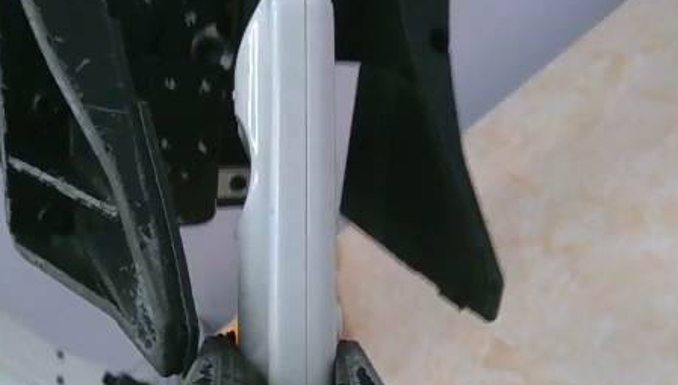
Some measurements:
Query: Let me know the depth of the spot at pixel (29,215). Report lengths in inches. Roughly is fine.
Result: 7 inches
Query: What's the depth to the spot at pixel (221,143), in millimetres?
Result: 205 millimetres
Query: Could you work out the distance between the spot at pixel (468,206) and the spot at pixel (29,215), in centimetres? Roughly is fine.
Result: 11 centimetres
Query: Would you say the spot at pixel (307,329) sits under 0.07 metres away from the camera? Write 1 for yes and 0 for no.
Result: 0
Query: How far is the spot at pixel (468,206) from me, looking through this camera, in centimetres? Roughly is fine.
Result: 17 centimetres
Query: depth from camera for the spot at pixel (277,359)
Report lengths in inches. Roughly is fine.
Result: 5 inches
